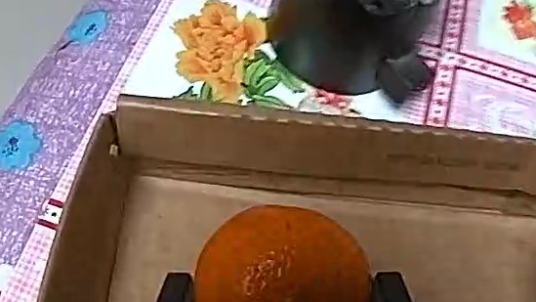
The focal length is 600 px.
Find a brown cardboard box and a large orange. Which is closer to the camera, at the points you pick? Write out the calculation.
Brown cardboard box: at (487, 225), depth ~ 19.4 cm
Large orange: at (281, 281), depth ~ 10.6 cm
Compare the depths: 10.6 < 19.4
Answer: large orange
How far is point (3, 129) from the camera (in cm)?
20.4
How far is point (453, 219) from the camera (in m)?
0.194
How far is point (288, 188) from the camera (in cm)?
19.0
